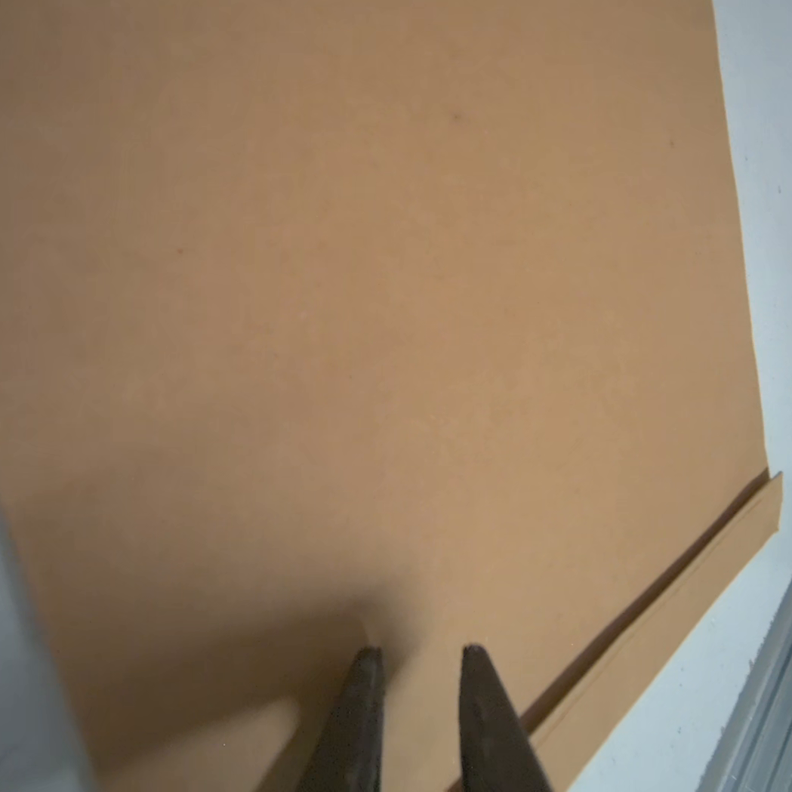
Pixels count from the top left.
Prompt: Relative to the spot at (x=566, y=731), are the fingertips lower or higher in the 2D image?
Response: higher

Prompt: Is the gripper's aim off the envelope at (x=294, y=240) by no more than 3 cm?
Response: no

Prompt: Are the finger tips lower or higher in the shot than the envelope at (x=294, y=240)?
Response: lower

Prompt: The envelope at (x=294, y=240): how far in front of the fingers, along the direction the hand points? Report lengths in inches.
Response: 1.0 in

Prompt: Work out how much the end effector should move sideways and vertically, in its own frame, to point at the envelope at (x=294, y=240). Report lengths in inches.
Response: 0.6 in left, 2.6 in up

